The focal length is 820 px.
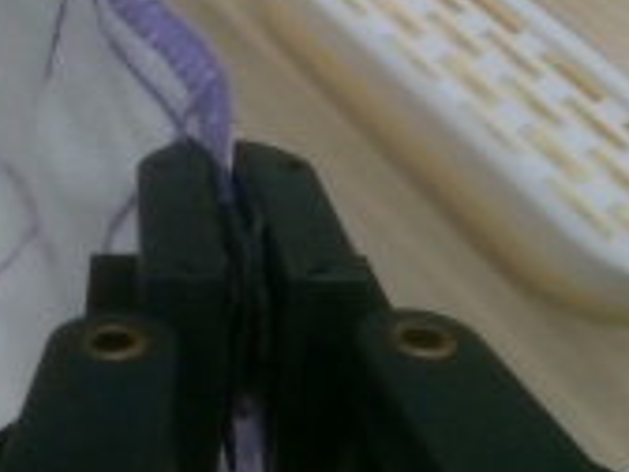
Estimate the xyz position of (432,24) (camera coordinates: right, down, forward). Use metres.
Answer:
(0.035, -0.066, 0.261)

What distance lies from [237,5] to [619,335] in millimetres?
147

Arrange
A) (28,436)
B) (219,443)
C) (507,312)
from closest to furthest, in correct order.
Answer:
(28,436), (219,443), (507,312)

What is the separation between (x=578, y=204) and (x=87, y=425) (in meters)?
0.197

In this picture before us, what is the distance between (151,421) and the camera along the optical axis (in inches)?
2.38

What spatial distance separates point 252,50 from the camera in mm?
258

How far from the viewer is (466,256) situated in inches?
9.30

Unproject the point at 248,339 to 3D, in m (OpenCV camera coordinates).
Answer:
(-0.007, 0.011, 0.089)

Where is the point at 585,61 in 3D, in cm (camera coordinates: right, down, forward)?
(7.9, -5.3, 26.0)

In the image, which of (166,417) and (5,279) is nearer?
(166,417)

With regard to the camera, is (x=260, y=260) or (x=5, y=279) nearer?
(x=260, y=260)

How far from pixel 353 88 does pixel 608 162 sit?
72mm

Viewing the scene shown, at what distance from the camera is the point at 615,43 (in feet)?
0.938

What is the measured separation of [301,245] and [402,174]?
166 mm

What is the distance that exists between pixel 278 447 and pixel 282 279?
0.016 metres

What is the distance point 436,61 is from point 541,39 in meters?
0.036

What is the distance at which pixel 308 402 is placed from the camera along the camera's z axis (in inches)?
3.14

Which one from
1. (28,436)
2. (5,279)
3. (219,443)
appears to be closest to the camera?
(28,436)

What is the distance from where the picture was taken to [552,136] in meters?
0.246

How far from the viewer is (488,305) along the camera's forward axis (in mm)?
231

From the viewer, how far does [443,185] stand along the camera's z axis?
0.785 ft

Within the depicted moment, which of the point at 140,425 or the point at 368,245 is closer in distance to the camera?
the point at 140,425

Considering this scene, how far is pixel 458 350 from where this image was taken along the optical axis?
0.073m
